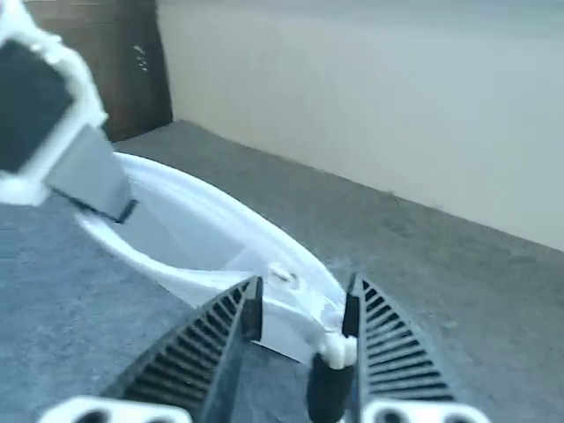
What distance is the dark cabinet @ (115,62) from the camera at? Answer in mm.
About 621 mm

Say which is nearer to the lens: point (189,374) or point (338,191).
Point (189,374)

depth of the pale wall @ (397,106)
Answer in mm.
About 449 mm

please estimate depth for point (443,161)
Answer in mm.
About 445 mm

